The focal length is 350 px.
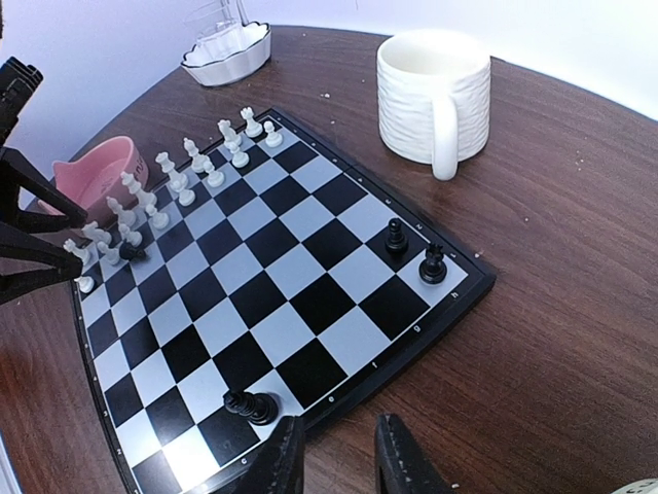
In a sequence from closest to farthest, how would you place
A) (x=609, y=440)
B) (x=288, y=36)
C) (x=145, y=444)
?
(x=609, y=440) < (x=145, y=444) < (x=288, y=36)

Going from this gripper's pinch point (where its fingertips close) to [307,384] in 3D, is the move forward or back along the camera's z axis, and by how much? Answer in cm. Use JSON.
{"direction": "forward", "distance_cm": 9.6}

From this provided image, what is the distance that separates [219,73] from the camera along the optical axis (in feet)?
1.39

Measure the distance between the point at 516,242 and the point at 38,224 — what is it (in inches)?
13.88

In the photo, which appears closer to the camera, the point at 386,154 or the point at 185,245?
the point at 185,245

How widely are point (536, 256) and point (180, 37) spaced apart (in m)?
0.70

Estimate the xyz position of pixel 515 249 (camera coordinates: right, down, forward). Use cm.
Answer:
(13.0, 0.4, 22.7)

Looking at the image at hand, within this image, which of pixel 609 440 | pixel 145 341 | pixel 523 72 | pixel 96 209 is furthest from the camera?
pixel 523 72

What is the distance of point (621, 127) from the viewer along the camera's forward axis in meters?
0.27

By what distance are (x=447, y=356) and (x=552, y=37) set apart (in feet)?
1.30

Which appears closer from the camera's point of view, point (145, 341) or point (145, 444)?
point (145, 444)

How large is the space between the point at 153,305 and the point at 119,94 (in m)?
0.49

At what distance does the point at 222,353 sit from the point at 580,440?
230mm

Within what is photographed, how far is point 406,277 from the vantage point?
21.5 cm

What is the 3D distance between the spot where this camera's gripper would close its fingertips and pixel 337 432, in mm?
108

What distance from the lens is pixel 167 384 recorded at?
0.20 m

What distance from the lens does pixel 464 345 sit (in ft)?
0.65

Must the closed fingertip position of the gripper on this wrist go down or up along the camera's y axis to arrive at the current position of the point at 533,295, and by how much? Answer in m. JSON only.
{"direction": "up", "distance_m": 0.020}

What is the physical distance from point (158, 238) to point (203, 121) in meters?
0.19

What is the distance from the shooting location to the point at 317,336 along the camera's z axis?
20.4 cm

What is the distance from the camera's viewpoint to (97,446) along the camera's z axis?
195mm

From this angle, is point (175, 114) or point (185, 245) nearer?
point (185, 245)

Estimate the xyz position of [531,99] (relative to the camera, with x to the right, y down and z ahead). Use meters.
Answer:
(0.215, -0.157, 0.317)

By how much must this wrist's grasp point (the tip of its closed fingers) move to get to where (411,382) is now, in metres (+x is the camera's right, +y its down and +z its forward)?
(0.045, 0.028, 0.101)

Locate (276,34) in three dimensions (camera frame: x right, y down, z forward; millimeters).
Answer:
(-102, -366, 530)

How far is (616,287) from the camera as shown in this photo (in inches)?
7.57

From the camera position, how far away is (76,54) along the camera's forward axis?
41.9cm
